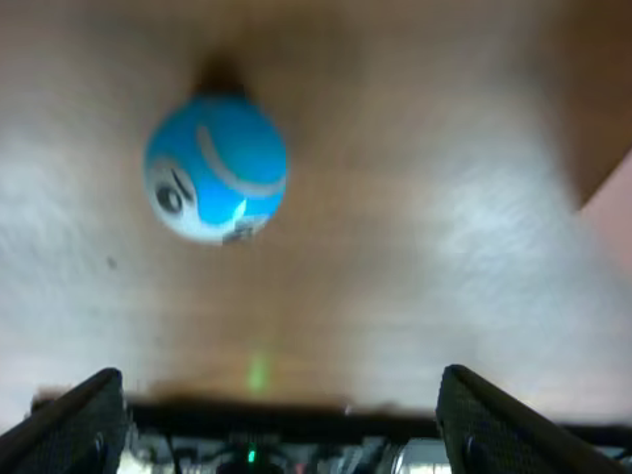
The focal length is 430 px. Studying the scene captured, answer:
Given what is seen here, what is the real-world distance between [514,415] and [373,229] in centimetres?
17.4

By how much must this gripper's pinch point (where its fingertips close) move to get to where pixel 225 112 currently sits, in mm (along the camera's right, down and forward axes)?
(-26, -80, 61)

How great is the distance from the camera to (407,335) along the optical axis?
31.3 cm

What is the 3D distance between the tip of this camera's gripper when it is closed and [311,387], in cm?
28.2

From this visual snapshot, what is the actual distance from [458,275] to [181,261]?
0.17 m

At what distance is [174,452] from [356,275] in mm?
255

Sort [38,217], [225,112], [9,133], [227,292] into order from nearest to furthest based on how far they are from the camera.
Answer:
[225,112] < [9,133] < [38,217] < [227,292]

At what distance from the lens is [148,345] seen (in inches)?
12.37

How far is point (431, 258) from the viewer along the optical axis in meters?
0.26

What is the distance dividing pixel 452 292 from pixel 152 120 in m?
0.21

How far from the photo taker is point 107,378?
0.09 meters

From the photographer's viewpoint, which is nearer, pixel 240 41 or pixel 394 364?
pixel 240 41

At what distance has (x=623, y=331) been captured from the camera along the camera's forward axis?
1.041ft

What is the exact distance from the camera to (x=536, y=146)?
21.0 centimetres

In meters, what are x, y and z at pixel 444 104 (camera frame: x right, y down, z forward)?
(0.056, -0.058, 0.193)

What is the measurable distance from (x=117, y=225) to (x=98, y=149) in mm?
49

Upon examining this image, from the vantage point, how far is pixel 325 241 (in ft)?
0.81

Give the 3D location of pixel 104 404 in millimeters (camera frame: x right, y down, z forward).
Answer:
(-42, 34, 83)

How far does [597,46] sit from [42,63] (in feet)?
0.75

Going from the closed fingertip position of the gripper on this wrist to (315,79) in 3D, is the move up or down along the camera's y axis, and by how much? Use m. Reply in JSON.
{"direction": "up", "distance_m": 0.101}

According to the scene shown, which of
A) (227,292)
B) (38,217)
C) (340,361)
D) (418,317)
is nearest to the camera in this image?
(38,217)

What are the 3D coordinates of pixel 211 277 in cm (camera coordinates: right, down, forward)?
(-6.6, 2.5, 26.5)

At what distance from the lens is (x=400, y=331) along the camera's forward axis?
0.31m

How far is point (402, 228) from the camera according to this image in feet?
0.79

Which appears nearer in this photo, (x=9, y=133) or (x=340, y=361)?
(x=9, y=133)

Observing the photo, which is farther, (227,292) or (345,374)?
(345,374)

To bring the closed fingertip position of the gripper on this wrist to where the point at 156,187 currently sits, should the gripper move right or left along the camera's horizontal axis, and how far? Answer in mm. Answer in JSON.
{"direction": "left", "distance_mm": 51}
